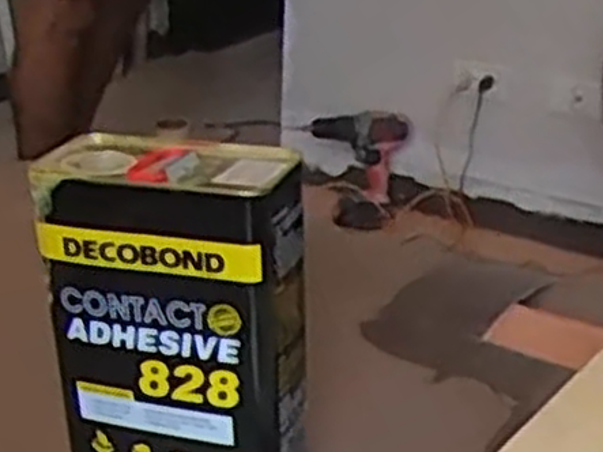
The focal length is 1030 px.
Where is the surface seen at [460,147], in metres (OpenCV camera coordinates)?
(0.288, -0.140, 1.894)

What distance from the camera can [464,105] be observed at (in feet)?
6.060

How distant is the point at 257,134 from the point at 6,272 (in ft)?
5.144

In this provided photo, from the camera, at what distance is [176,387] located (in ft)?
2.243

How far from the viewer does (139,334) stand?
0.674 metres

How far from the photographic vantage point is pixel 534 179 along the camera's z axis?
1.842 metres

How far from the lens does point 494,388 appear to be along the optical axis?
33.88 inches

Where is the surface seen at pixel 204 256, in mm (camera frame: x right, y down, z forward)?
(-60, 19, 638)

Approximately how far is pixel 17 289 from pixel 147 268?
30.8 centimetres

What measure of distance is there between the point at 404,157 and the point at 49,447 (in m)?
1.248

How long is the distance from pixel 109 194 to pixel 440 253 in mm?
1246

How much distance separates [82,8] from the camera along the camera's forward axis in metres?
1.627

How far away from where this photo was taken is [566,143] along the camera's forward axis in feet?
5.953

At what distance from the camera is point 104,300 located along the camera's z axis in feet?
2.218

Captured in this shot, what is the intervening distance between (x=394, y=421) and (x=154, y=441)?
0.668ft

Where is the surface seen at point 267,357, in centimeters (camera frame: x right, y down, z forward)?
(-2.2, 8.6, 67.3)

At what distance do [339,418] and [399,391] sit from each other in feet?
0.245

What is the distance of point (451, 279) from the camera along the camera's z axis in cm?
106.4
